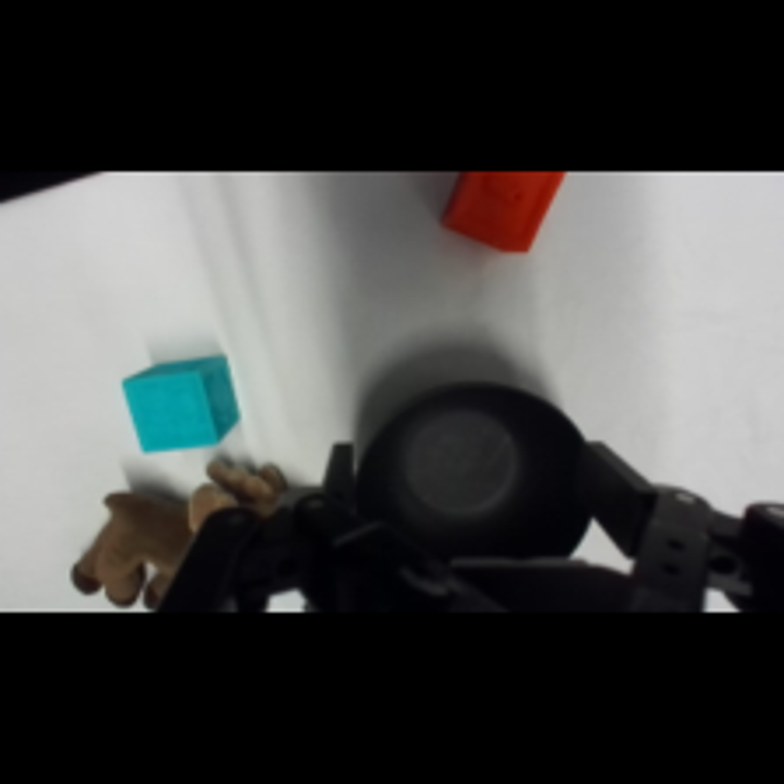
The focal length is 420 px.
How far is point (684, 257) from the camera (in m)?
0.317
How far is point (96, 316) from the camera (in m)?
0.330
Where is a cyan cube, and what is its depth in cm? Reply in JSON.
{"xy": [176, 407], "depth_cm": 29.7}
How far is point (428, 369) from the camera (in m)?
0.341
